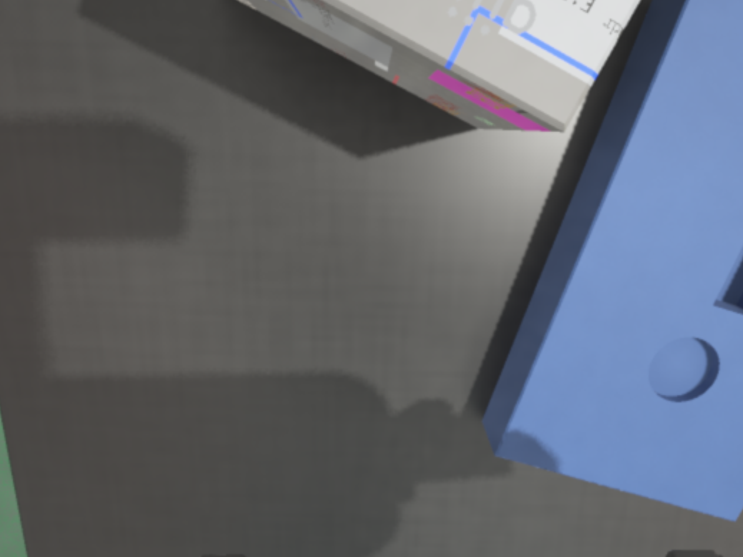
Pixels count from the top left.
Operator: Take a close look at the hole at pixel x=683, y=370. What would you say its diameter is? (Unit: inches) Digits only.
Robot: 0.7
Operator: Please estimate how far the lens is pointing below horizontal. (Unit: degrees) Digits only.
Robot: 76
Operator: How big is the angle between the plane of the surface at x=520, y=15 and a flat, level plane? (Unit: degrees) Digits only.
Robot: 0
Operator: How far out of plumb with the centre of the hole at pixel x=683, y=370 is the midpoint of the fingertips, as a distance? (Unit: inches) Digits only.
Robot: 2.5
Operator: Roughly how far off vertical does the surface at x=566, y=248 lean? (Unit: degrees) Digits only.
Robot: 0
